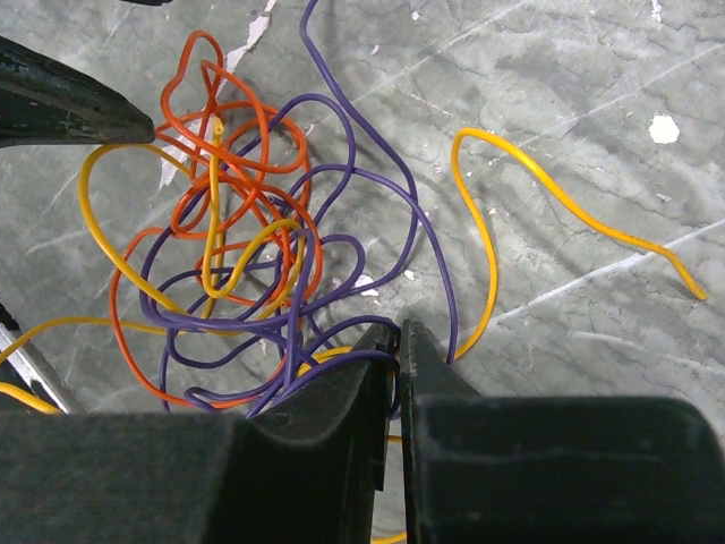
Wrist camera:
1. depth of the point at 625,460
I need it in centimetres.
3.0 cm, roughly.
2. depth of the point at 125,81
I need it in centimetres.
19.1 cm, roughly.
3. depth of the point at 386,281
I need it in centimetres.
15.4 cm, roughly.
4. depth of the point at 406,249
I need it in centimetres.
14.9 cm, roughly.
